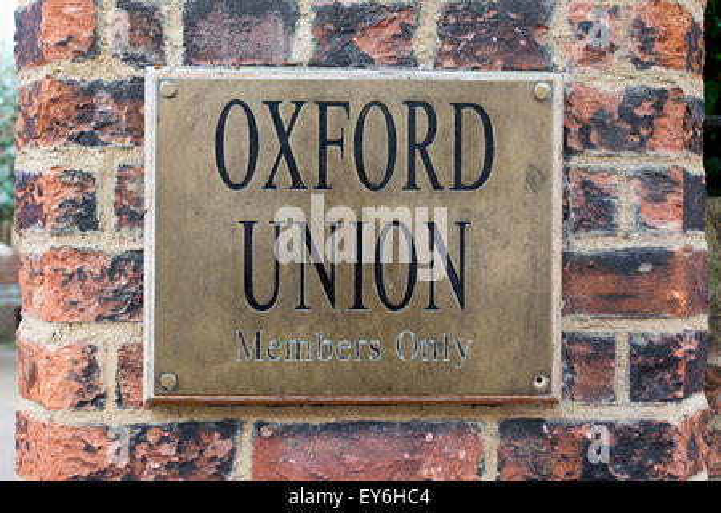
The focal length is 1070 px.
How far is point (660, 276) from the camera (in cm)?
101.5
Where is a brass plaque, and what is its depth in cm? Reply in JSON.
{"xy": [351, 236], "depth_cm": 100.0}
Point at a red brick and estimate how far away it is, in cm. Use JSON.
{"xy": [369, 451], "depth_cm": 101.4}
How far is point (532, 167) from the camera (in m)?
1.01
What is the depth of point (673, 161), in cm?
101.9
